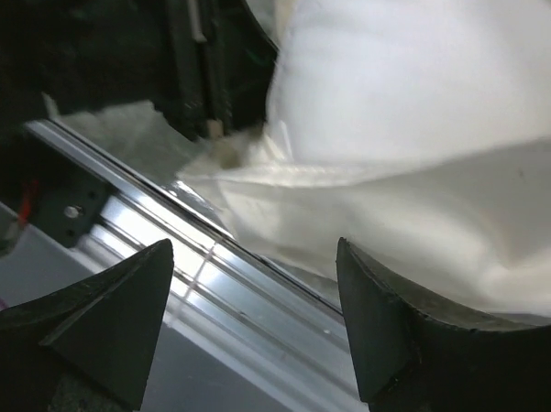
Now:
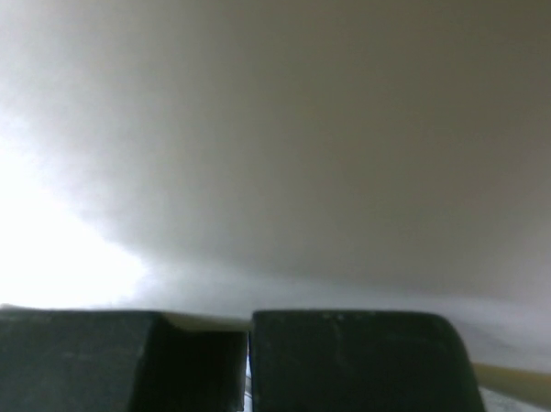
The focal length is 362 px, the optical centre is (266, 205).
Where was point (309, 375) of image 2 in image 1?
on the gripper
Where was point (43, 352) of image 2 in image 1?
on the gripper
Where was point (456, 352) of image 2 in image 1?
on the gripper
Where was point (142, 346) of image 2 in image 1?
on the gripper
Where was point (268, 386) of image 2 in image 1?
on the gripper
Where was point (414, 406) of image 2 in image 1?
on the gripper
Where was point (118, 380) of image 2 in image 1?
on the gripper
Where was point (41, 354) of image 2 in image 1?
on the gripper
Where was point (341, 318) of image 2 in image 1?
on the gripper
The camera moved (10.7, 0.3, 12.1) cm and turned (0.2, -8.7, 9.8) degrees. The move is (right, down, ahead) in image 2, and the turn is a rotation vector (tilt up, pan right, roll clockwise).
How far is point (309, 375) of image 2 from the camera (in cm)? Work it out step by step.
In image 1: it moves with the camera, so can't triangulate
Depth ~ 3.0 cm
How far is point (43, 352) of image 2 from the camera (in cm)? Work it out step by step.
In image 1: it moves with the camera, so can't triangulate
Depth ~ 3.2 cm
